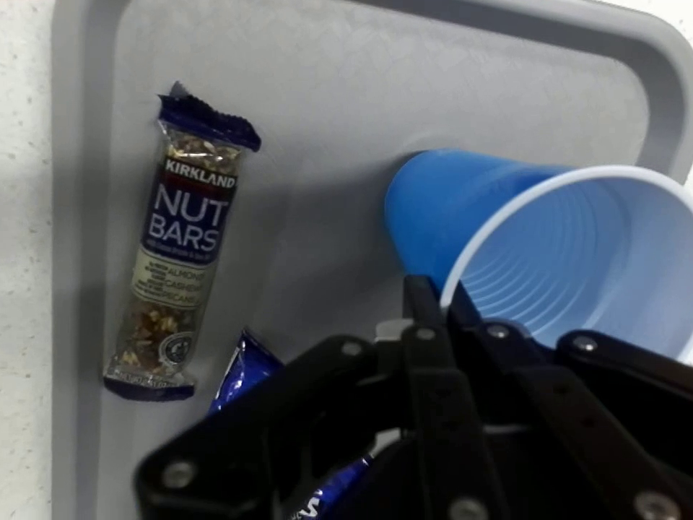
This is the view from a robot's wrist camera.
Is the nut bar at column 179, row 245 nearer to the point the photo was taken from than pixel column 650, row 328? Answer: No.
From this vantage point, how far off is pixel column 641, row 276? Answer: Approximately 7.3 inches.
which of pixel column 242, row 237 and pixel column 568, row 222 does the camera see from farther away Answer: Pixel column 242, row 237.
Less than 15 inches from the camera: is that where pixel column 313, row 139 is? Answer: Yes.
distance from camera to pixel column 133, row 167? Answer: Approximately 9.5 inches.
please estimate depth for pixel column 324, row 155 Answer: Approximately 10.0 inches.
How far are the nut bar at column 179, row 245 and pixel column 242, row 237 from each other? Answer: Approximately 1.3 inches.
